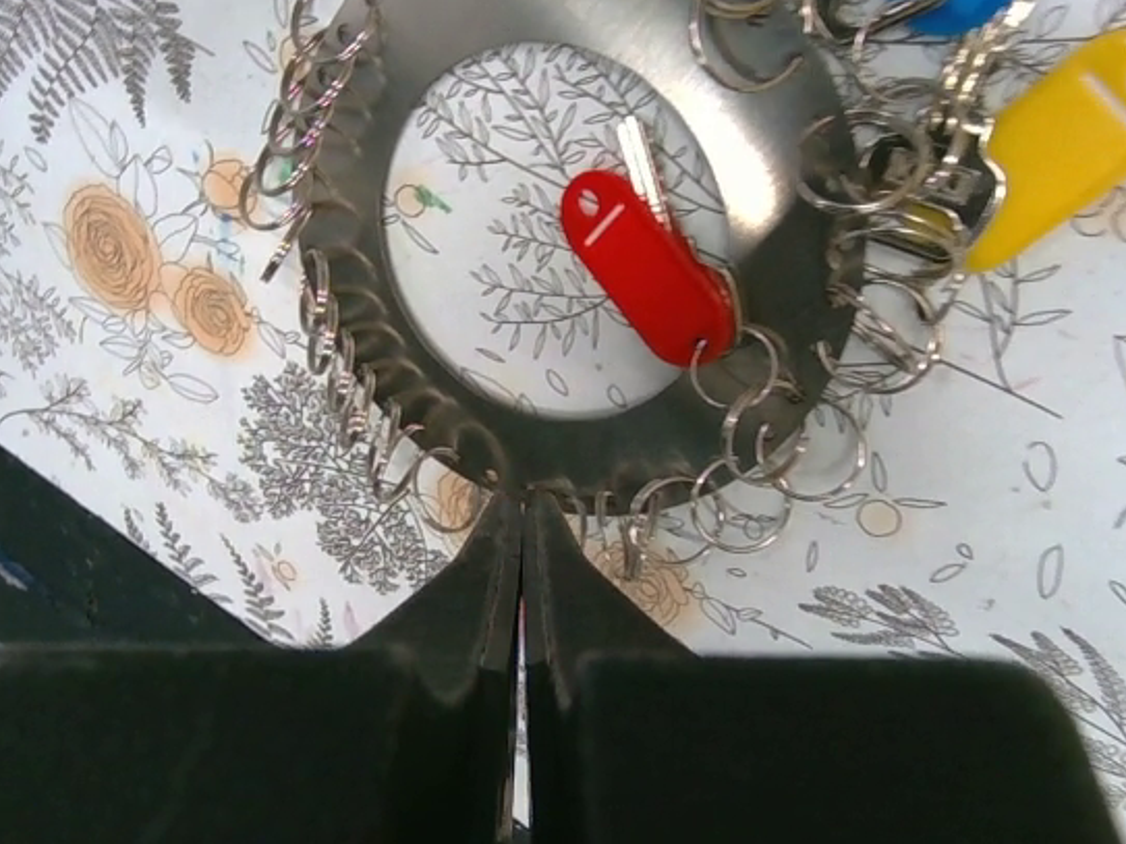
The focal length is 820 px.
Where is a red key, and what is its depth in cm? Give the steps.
Location: (643, 270)
Endpoints: (595, 169), (702, 361)
Apparent size = √((702 - 595)² + (361 - 169)²) = 220 px
Actual size ≈ 4.7 cm
Distance from the camera = focal length · actual size / apparent size = 820 · 4.7 / 220 = 17.5 cm
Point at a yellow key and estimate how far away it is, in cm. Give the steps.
Location: (1071, 127)
Endpoints: (1032, 85), (1106, 193)
Apparent size = √((1106 - 1032)² + (193 - 85)²) = 131 px
Actual size ≈ 2.2 cm
Distance from the camera = focal length · actual size / apparent size = 820 · 2.2 / 131 = 13.8 cm
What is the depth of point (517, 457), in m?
0.214
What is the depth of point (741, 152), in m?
0.163
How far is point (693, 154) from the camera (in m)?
0.167
